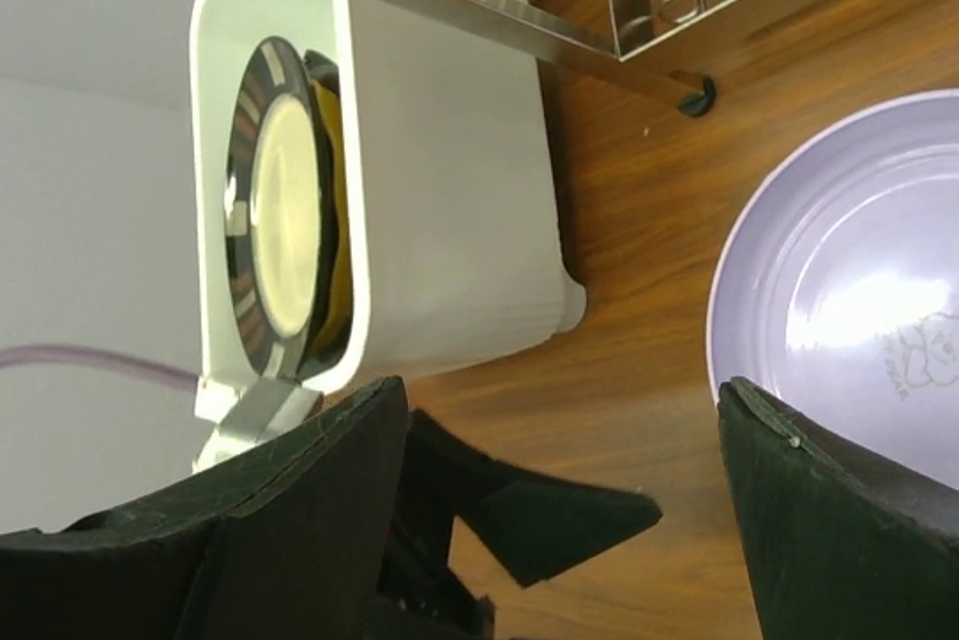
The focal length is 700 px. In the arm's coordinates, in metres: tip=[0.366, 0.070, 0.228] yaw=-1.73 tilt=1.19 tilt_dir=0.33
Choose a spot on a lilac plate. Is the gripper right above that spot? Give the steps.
Lilac plate: pixel (913, 287)
Going straight down, the gripper lands at: (947, 374)
Gap right in the picture ≈ -0.011 m
Gap up in the picture ≈ 0.037 m
Picture right, in the arm's axes = (cos(yaw), sin(yaw)) = (cos(-1.73), sin(-1.73)) = (-0.159, -0.987)
Picture up, in the arm's axes = (-sin(yaw), cos(yaw)) = (0.987, -0.159)
Move = gap right × picture right + gap up × picture up = -0.011 × (-0.159, -0.987) + 0.037 × (0.987, -0.159) = (0.038, 0.005) m
Goal = tip + move = (0.366, 0.070) + (0.038, 0.005) = (0.404, 0.075) m
Distance to move = √(0.038² + 0.005²) = 0.038 m
Lined up (within 0.02 m)? 0.038 ≥ 0.02, so no
